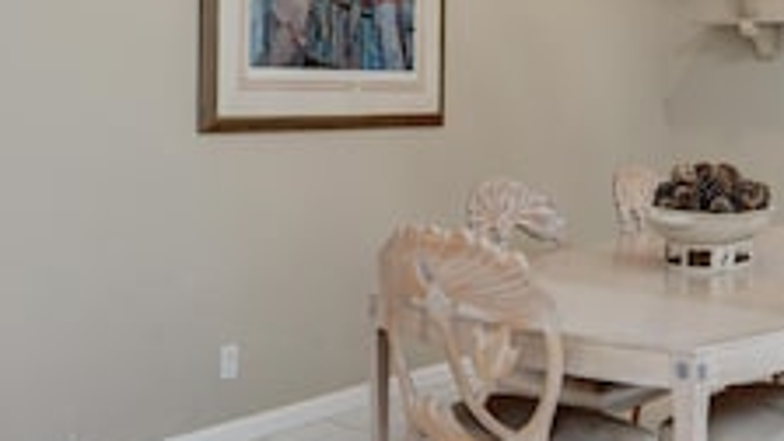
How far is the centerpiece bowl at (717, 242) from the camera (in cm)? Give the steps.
Endpoints: (646, 218), (771, 221)
Real size ≈ 34.6 cm
Size in the image = √((771 − 646)² + (221 − 218)²) = 125 px
Focal length ≈ 1110 px
Depth = focal length × real size ÷ size in the image = 1110 × 34.6 ÷ 125 = 307.2 cm
